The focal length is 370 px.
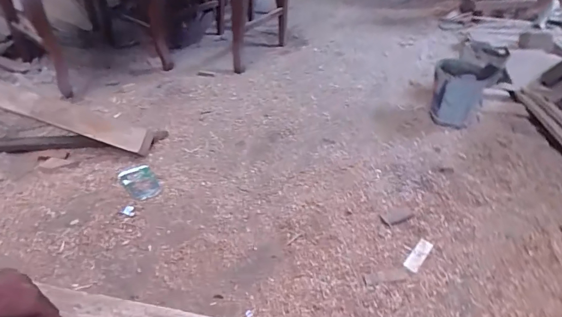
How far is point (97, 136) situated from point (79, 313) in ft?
1.901

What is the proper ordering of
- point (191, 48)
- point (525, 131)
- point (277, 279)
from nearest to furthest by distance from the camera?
1. point (277, 279)
2. point (525, 131)
3. point (191, 48)

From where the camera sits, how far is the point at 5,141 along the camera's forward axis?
1026 millimetres

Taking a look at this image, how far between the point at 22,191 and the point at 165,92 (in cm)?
57.5

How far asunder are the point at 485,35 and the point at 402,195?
5.075ft

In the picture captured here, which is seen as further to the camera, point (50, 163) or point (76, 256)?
point (50, 163)

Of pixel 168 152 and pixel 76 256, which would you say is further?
pixel 168 152

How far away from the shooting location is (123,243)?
76.7 cm

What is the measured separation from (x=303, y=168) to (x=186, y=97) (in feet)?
1.834

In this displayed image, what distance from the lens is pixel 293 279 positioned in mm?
675

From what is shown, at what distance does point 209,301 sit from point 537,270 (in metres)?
0.579

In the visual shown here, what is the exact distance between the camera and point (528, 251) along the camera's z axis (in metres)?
0.681

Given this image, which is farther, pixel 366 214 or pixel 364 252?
pixel 366 214

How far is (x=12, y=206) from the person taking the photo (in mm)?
846

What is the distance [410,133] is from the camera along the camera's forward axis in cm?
110.4

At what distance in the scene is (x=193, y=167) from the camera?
0.964 meters

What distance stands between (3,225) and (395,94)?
1.262 meters

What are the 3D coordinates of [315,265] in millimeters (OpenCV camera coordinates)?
(65, 202, 695)

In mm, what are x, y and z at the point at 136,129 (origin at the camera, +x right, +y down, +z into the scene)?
(-392, -78, 994)

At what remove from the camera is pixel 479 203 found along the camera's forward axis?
2.703 ft

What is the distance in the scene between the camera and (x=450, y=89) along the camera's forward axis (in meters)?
1.072

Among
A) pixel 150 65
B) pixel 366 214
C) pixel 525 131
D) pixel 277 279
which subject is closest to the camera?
pixel 277 279

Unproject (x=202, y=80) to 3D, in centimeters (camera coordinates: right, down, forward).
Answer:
(-30.7, -30.5, 142.9)
